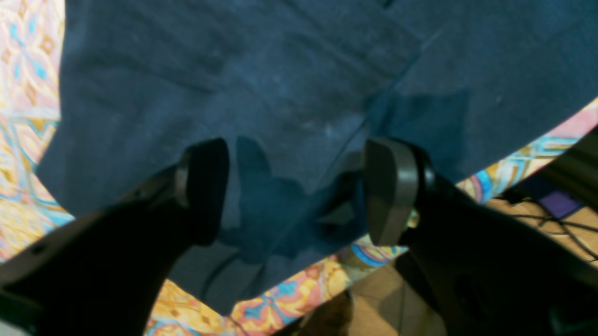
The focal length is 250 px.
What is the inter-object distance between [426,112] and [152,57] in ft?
0.500

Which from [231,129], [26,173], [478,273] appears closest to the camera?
[478,273]

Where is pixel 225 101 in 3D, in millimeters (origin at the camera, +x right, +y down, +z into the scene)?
(-46, -40, 148)

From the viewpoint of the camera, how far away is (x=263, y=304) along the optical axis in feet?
0.625

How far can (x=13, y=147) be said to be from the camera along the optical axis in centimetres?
21.3

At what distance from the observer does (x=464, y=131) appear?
122 millimetres

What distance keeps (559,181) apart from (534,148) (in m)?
0.180

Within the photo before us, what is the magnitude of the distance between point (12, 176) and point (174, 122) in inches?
7.87

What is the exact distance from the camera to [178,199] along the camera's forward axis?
75 mm

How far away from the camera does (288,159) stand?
0.148 metres

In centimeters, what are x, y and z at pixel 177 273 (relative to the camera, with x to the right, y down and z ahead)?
(-9.6, 7.8, 19.1)

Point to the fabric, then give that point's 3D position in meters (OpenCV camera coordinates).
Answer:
(281, 79), at (-0.012, -0.050, 0.137)

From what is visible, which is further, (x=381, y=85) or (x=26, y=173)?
(x=26, y=173)

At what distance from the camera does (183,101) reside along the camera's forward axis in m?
0.152

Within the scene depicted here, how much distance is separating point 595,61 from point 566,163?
17.1cm

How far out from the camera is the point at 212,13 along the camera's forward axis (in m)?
0.130

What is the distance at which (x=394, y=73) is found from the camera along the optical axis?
0.403 ft

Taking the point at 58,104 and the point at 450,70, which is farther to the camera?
the point at 58,104
